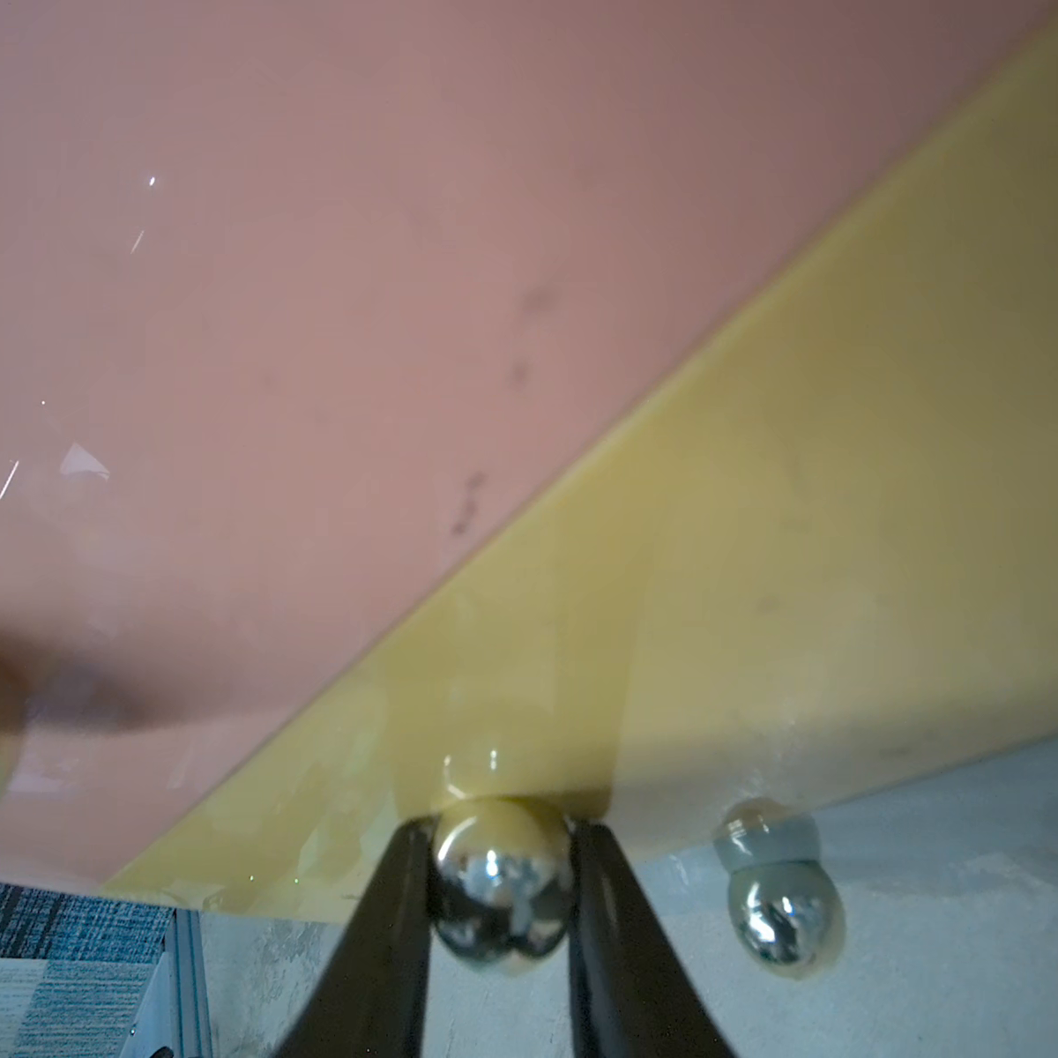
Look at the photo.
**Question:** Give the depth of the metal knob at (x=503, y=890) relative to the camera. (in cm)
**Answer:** 8.1 centimeters

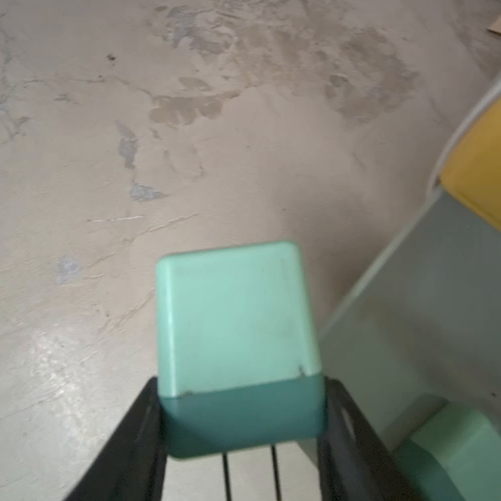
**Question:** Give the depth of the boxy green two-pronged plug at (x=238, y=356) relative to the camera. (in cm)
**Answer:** 8.2 centimeters

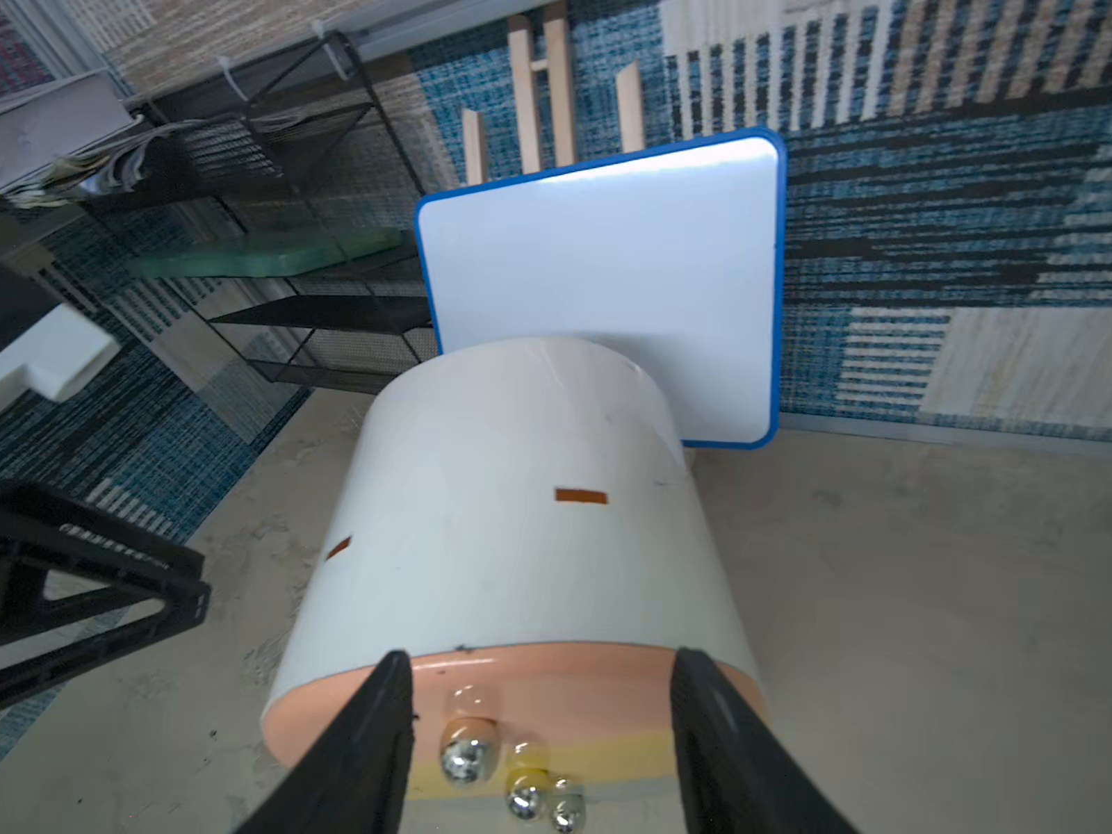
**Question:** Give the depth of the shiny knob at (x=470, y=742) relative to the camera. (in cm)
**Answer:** 17.1 centimeters

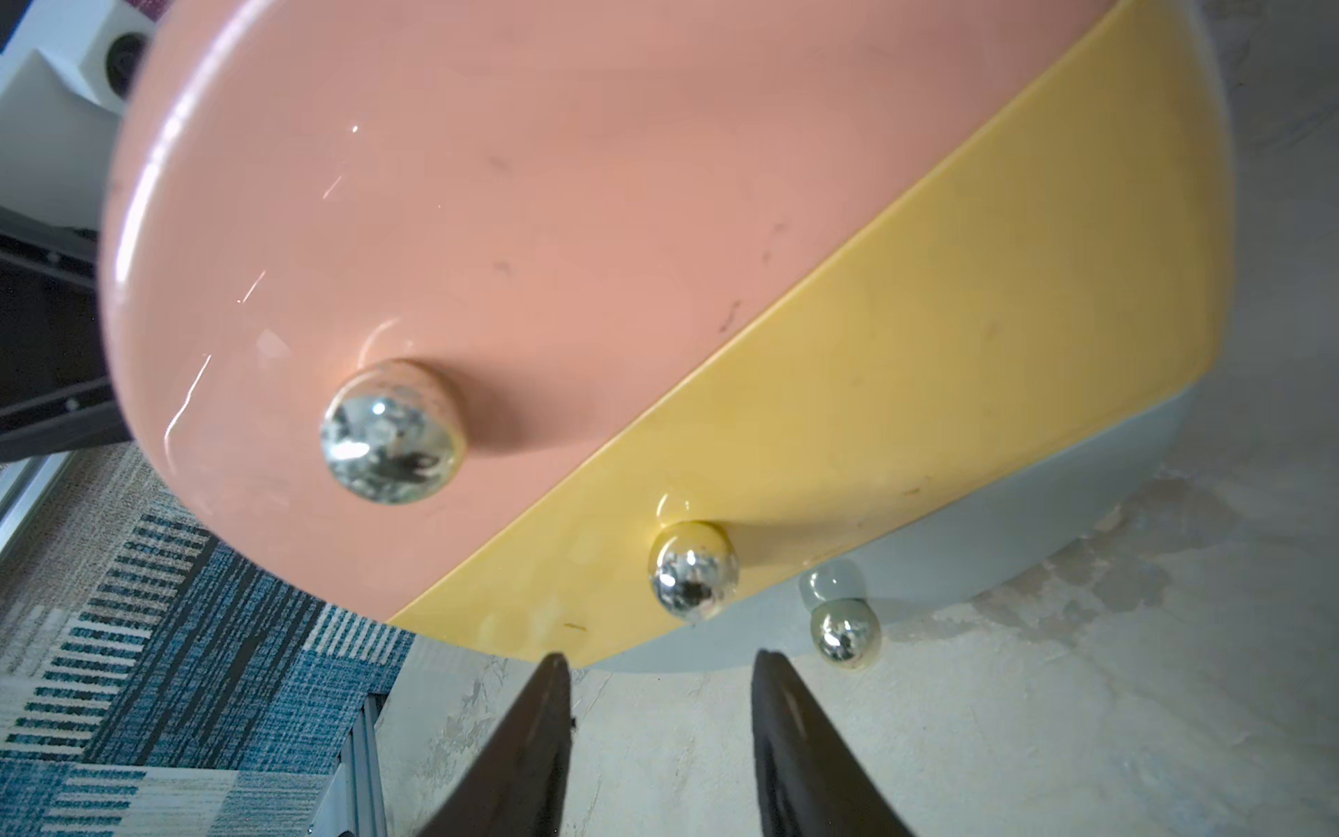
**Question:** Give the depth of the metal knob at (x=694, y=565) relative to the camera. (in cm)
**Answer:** 9.7 centimeters

